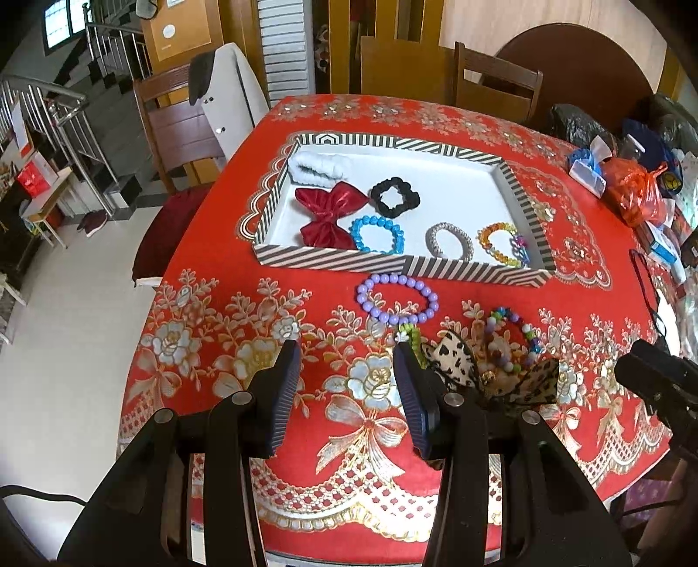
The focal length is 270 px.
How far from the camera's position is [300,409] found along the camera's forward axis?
204 mm

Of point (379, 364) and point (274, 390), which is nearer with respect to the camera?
point (274, 390)

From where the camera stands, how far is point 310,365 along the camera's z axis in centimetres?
22.4

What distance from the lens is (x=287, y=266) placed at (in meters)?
0.273

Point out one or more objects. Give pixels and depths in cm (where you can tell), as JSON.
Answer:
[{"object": "striped tray", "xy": [392, 264], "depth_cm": 25.0}, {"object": "blue bead bracelet", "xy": [377, 233]}, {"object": "purple bead bracelet", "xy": [396, 298]}, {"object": "multicolour bead bracelet", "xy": [515, 336]}, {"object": "silver bracelet", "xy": [449, 240]}, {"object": "white scrunchie", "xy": [317, 167], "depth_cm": 31.8}]

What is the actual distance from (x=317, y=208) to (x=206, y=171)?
1.242 meters

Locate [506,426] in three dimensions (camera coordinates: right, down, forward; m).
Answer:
(0.051, 0.044, 0.065)

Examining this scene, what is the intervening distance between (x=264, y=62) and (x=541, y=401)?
1.306 meters

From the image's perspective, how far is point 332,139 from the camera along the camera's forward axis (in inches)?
14.40

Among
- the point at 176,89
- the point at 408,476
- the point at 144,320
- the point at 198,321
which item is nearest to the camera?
the point at 408,476

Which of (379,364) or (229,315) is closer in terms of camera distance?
(379,364)

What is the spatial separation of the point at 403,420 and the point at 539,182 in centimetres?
48.3

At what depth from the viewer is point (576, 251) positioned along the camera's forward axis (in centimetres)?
30.1

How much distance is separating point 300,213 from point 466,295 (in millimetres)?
212

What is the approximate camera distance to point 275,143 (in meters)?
0.418

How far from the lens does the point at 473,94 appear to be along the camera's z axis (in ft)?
2.400

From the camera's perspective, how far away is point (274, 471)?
175mm

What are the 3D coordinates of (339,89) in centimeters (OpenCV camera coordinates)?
(-2.8, -82.7, 91.5)
